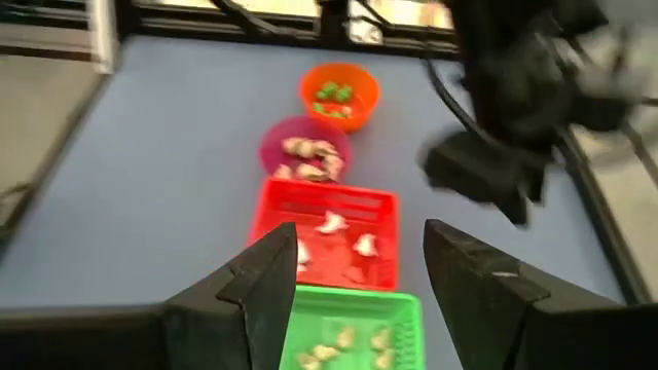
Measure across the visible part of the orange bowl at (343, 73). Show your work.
Actual size ≈ 11.6 cm
Opposite edges: (302, 77), (374, 108)
Size in the image = sqrt((374 - 302)^2 + (108 - 77)^2) = 78 px
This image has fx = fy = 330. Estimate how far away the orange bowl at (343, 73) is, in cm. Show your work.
Depth = focal length * actual size / size in the image = 330 * 11.6 / 78 = 49.1 cm
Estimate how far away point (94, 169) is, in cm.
43.8
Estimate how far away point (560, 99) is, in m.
0.219
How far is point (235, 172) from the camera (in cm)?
44.7
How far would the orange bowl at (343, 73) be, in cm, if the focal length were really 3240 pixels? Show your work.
Depth = focal length * actual size / size in the image = 3240 * 11.6 / 78 = 481.8 cm
